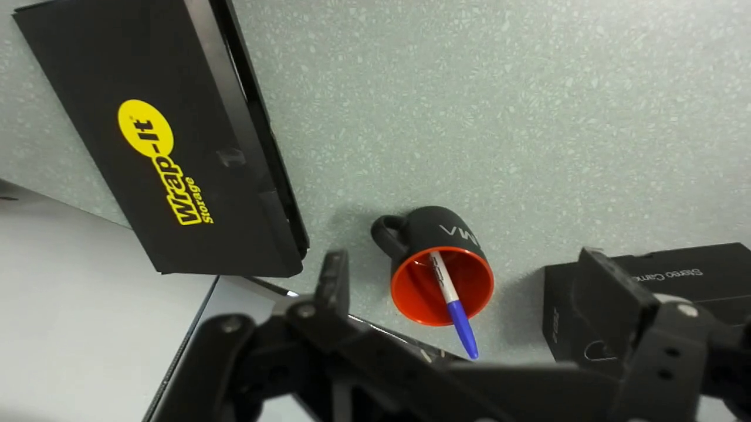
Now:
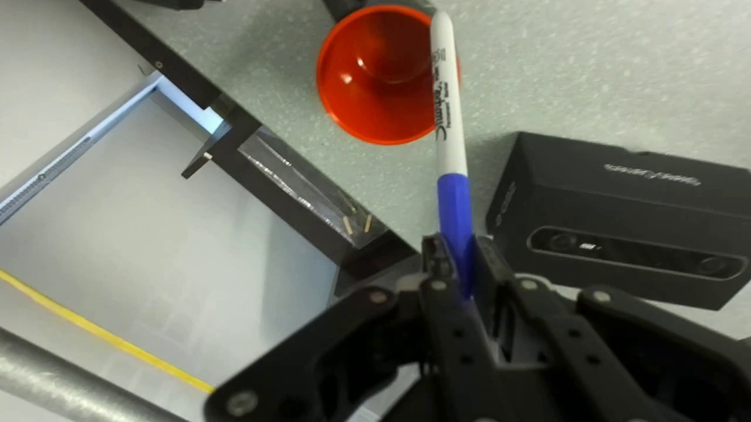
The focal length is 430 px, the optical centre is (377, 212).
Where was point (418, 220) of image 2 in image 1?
[487, 347]
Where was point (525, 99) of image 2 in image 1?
[541, 245]
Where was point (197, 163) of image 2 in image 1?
hidden
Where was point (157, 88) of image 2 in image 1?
hidden
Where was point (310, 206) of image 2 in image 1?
hidden
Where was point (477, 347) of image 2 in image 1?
on the gripper
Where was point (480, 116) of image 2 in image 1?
[511, 264]
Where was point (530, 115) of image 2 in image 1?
[548, 253]
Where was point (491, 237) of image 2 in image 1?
[553, 351]
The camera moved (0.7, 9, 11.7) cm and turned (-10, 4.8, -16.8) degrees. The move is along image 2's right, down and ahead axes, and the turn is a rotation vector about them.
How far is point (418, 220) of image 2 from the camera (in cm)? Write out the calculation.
In image 1: (487, 347)
Lens distortion: small
Corrected for the turn = (487, 347) rotated by (10, -4.8, 16.8) degrees = (416, 287)
Shift in y = 287 - 220 = 67 px
Pixels from centre = 287 - 212 = 75 px
Depth = (focal length * move down - pixels from centre * move ahead) / shift = (430 * 9 - 75 * 11.7) / 67 = (3870 - 877.5) / 67 = 2992.5 / 67 = 44.7 cm
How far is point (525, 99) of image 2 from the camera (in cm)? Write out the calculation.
In image 1: (541, 245)
Lens distortion: small
Corrected for the turn = (541, 245) rotated by (10, -4.8, 16.8) degrees = (495, 210)
Shift in y = 210 - 99 = 111 px
Pixels from centre = 210 - 212 = -2 px
Depth = (focal length * move down - pixels from centre * move ahead) / shift = (430 * 9 - (-2) * 11.7) / 111 = (3870 - (-23.4)) / 111 = 3893.4 / 111 = 35.1 cm
